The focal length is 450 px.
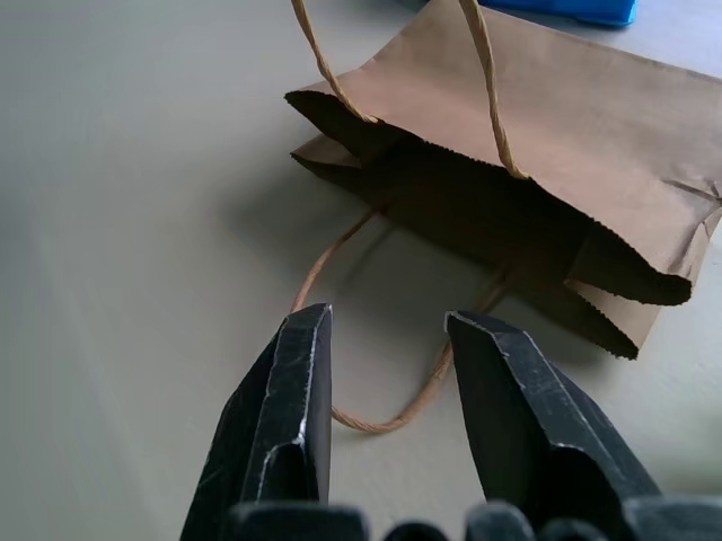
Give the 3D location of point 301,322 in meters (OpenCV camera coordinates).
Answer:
(-0.010, 0.009, 0.080)

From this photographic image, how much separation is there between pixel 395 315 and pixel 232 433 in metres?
0.133

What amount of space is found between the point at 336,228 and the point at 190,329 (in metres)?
0.083

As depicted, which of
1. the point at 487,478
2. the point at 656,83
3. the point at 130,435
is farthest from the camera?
the point at 656,83

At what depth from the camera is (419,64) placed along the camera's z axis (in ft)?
0.785

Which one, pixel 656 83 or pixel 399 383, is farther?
pixel 656 83

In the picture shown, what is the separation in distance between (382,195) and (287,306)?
79 mm

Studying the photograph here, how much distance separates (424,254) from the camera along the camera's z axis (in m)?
0.209

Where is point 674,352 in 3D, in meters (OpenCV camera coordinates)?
(0.124, 0.032, 0.172)

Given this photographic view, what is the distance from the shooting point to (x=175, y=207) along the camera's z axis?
0.766ft

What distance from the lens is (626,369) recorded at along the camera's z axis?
6.61 inches

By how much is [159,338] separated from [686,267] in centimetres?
20.0

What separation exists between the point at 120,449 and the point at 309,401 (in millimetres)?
130

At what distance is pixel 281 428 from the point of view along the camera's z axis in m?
0.059

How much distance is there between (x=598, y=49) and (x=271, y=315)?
23.6 cm

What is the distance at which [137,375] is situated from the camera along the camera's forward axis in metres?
0.176

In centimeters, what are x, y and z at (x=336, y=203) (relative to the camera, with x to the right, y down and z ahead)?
(-1.0, -3.5, 22.9)

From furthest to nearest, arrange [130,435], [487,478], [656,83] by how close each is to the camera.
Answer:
1. [656,83]
2. [130,435]
3. [487,478]

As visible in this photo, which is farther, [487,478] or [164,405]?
[164,405]

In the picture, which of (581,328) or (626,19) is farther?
(626,19)

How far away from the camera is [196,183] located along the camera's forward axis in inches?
9.60

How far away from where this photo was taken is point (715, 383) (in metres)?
0.166

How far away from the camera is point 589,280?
0.552 ft
